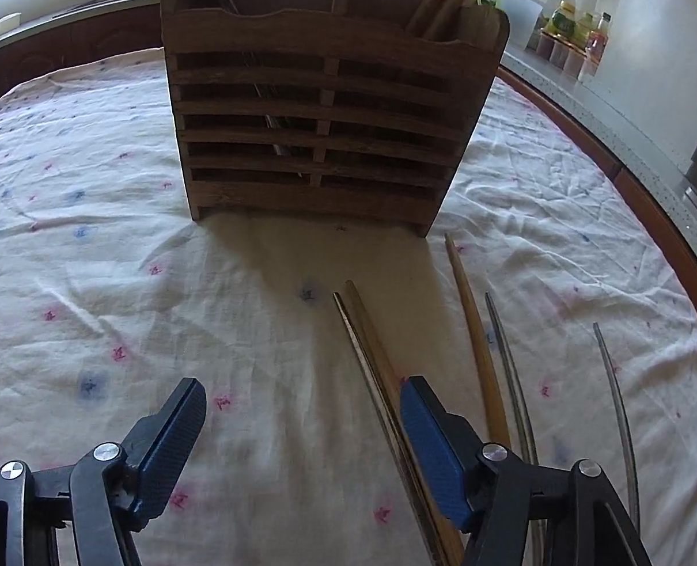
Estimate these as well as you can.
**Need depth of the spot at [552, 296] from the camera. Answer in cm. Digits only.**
20.4

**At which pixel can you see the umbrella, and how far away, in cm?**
not in the image

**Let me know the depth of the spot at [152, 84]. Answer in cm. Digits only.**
29.8

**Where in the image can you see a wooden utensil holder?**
[329, 113]

